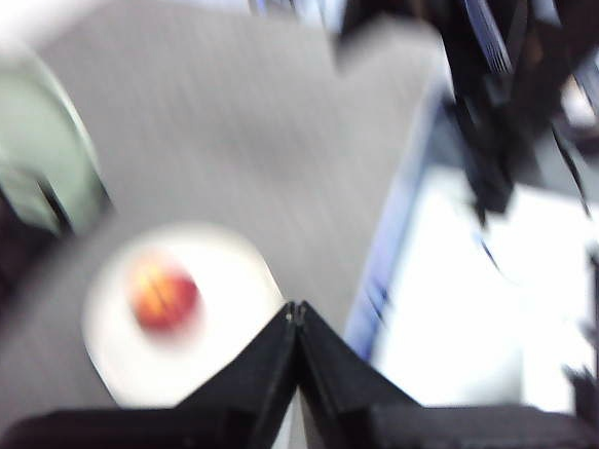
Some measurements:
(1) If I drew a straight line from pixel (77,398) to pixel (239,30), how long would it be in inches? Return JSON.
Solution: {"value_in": 28}
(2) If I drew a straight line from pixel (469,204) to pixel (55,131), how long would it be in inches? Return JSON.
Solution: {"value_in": 21}
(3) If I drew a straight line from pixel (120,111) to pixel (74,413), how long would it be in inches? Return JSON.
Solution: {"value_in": 30}
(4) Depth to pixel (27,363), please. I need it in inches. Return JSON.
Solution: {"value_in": 19}
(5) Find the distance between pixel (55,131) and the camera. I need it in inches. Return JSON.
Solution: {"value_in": 22}
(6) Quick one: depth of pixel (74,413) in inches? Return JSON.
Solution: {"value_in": 2}
